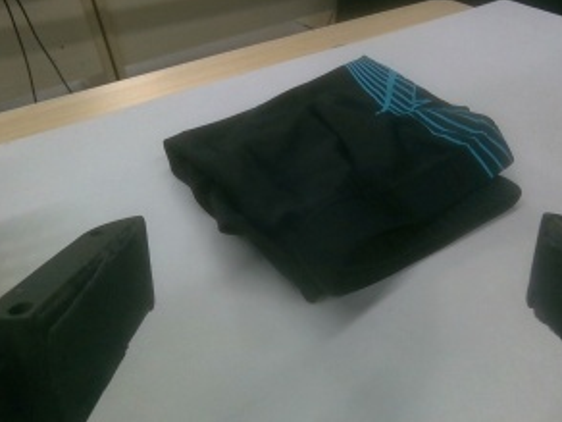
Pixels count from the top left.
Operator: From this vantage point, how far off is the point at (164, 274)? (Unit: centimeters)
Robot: 22.4
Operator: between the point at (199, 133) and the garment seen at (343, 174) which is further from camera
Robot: point at (199, 133)
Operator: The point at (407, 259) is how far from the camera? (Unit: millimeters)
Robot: 219
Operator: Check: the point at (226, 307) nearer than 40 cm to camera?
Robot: yep
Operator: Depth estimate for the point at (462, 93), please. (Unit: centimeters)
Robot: 35.6
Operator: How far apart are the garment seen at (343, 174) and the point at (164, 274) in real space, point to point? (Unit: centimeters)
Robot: 10.9
